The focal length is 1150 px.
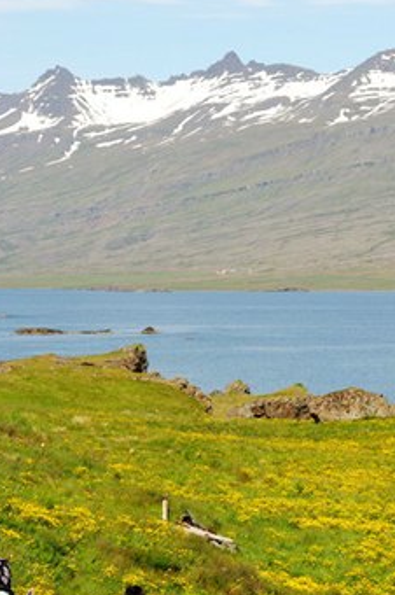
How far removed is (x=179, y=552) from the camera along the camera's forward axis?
33.3m

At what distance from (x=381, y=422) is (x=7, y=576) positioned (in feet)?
180

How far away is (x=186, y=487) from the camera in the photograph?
4436cm

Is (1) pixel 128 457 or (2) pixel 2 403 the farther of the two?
(2) pixel 2 403

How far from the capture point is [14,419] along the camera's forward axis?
172 feet

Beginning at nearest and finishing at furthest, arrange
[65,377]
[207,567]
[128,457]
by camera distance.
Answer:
[207,567]
[128,457]
[65,377]

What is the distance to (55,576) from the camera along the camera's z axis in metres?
29.9

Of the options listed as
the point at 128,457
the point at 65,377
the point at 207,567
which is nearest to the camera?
the point at 207,567

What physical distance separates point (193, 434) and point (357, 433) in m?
14.6

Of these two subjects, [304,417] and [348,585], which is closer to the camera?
[348,585]

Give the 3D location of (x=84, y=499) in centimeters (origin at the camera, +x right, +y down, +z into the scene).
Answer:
(-364, 653, 3725)

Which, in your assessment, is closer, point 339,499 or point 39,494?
point 39,494

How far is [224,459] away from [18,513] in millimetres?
19032

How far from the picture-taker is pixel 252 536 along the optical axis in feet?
126

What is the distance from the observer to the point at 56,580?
29.8 metres

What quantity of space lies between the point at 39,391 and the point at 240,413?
48.7 ft

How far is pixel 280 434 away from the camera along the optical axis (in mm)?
67842

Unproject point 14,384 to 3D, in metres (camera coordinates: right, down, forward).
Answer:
(-11.23, 5.35, 71.31)

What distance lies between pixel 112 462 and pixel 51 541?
553 inches

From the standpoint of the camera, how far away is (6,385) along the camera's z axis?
70.6m

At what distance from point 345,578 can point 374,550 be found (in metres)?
3.08

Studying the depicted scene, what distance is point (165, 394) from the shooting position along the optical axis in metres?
77.9

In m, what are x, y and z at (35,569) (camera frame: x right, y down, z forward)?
(-4.16, 7.01, 29.74)
